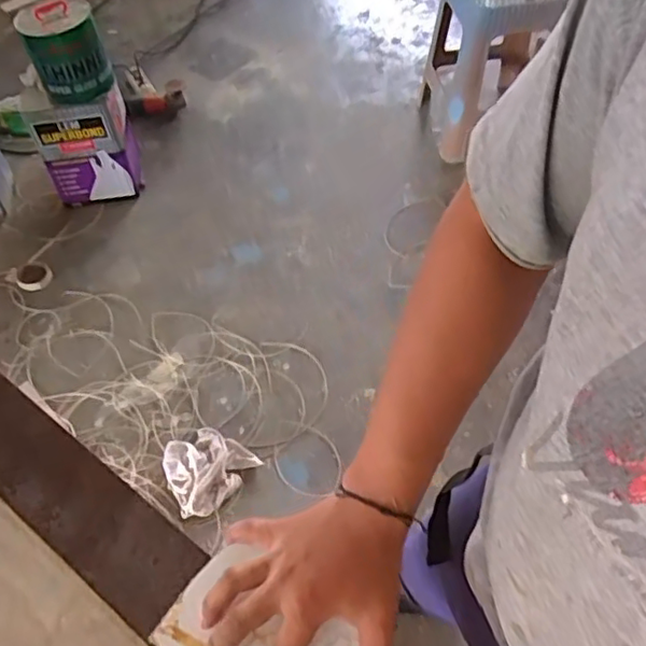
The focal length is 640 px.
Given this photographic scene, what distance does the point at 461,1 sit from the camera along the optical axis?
182.2 cm

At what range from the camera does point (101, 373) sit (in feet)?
5.270

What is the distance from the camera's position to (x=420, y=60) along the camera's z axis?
246.7 cm

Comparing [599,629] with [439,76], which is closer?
[599,629]

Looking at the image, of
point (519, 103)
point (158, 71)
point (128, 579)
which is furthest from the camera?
point (158, 71)

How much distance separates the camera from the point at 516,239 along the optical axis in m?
0.377

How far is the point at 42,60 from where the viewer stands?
5.222 ft

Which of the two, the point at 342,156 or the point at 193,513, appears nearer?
the point at 193,513

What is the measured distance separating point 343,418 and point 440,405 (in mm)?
1065

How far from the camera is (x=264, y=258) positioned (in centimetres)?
181.7

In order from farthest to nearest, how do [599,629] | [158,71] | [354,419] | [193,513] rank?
[158,71], [354,419], [193,513], [599,629]

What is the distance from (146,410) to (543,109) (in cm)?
134.7

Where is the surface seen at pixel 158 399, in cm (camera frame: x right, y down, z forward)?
(-39.4, 18.5, 154.4)

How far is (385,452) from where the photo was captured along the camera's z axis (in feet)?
1.452

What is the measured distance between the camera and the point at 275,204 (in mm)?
1961

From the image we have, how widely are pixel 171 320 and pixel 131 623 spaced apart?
1.283 metres

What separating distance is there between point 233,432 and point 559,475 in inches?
49.10

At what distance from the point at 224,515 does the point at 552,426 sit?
1175mm

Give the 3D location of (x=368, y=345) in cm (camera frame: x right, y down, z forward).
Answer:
(11.9, 5.8, 167.5)

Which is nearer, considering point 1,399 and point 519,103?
point 519,103

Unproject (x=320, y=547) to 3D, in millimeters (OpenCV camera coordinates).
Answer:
(-2, 153, 439)

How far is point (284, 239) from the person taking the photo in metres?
1.868

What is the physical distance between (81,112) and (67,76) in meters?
0.112
